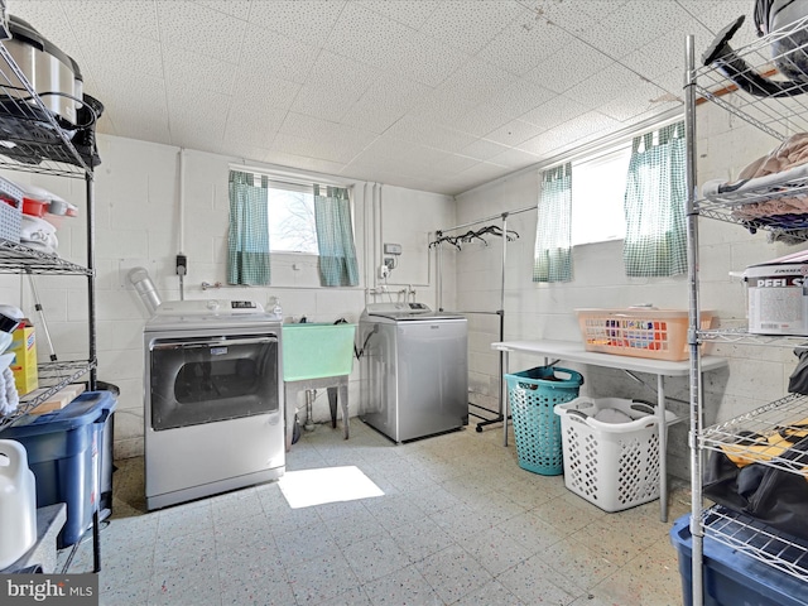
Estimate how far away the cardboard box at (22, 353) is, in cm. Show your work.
Edge pixels: (21, 321), (27, 394)
Physical size ≈ 23.4 cm
Apparent size = √((27 - 21)² + (394 - 321)²) = 73 px
Focal length ≈ 370 px
Depth = focal length · physical size / apparent size = 370 · 23.4 / 73 = 118.6 cm
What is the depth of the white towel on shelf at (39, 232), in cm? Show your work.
Edge pixels: (23, 215), (55, 253)
Physical size ≈ 15.5 cm
Apparent size = √((55 - 23)² + (253 - 215)²) = 50 px
Depth = focal length · physical size / apparent size = 370 · 15.5 / 50 = 114.7 cm
